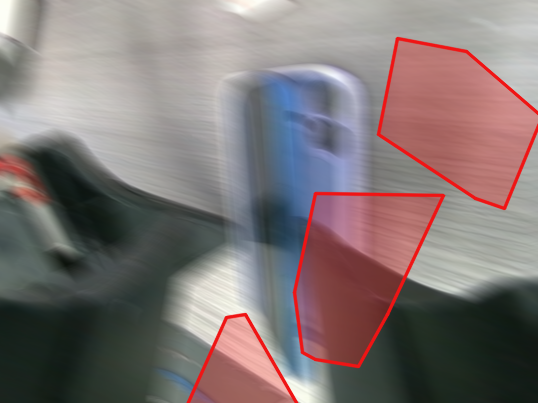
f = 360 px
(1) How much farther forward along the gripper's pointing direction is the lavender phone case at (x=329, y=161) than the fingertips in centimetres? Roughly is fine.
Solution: Approx. 4 centimetres
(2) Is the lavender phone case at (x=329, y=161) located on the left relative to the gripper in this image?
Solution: No
